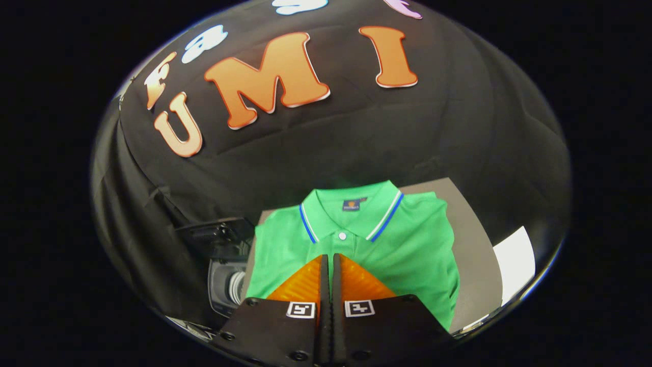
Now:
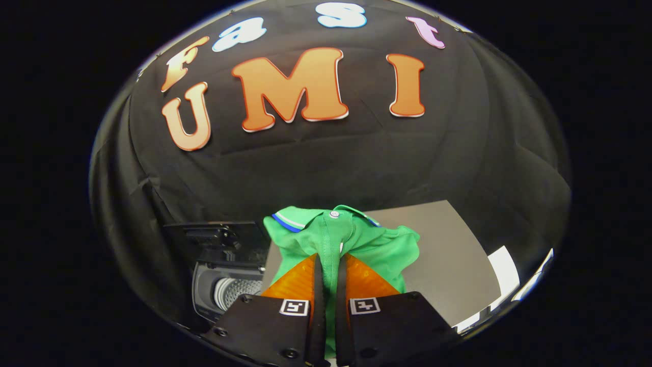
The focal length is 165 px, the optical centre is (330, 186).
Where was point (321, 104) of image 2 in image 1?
[299, 88]
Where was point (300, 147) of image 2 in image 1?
[289, 134]
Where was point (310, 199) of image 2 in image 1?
[313, 185]
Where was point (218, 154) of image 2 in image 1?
[214, 155]
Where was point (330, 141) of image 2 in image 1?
[319, 123]
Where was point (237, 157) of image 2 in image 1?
[231, 155]
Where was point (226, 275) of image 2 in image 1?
[239, 269]
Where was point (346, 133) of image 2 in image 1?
[334, 113]
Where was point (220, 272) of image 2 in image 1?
[233, 267]
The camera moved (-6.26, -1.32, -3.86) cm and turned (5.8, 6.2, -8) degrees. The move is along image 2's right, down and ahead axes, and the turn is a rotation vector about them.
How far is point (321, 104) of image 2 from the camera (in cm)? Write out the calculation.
Match in image 1: (299, 88)
Lens distortion: too large to triangulate
Depth ≈ 49.3 cm
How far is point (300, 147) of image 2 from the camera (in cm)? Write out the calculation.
Match in image 1: (289, 134)
Lens distortion: too large to triangulate
Depth ≈ 57.2 cm
